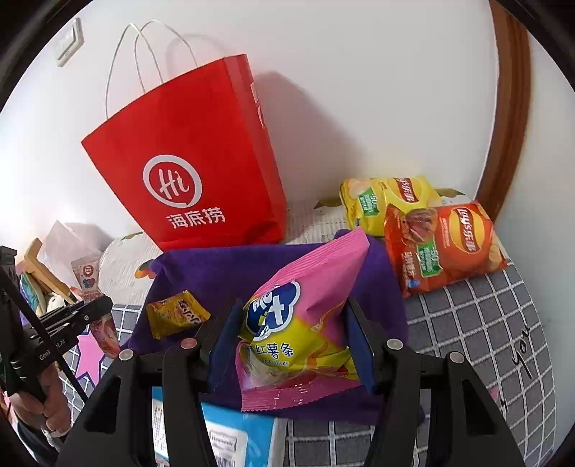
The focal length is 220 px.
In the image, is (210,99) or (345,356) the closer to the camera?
(345,356)

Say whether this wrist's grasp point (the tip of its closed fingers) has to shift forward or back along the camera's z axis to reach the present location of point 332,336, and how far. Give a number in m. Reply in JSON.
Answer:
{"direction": "back", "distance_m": 0.029}

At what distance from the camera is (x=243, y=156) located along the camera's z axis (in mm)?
222

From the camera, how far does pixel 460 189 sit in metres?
0.389

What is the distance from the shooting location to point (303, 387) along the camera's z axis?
101 mm

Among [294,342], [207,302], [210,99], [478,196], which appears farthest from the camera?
[478,196]

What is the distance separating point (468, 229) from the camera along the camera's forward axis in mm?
225

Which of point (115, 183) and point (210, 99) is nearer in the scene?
point (210, 99)

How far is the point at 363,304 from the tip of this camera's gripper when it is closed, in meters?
0.147

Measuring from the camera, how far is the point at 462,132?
29.1 cm

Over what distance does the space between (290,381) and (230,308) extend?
1.96 inches

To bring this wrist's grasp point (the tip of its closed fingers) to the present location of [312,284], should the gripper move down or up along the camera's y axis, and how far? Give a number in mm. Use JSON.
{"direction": "up", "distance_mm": 19}

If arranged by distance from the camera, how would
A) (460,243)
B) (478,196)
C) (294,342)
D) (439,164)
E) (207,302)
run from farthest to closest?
(478,196), (439,164), (207,302), (460,243), (294,342)

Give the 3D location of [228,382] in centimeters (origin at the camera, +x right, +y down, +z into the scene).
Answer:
(-7.1, 15.4, 20.6)

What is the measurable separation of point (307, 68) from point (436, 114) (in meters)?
0.234

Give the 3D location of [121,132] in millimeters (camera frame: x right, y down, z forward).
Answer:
(-198, -130, 175)

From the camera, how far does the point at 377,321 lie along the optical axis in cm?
21.6

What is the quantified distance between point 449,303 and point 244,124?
0.318m

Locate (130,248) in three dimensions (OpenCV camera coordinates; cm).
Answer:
(-38.7, 0.8, 42.6)

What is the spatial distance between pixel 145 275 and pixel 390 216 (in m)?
0.440

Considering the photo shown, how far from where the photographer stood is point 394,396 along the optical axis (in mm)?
50

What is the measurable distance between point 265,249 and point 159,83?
319mm

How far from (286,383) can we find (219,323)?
4.9cm

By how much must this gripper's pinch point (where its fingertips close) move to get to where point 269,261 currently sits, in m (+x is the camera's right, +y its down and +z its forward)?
(-0.032, -0.014, 0.174)

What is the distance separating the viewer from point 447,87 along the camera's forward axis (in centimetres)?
23.3

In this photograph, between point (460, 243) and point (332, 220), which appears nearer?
point (460, 243)

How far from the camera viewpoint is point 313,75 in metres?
0.251
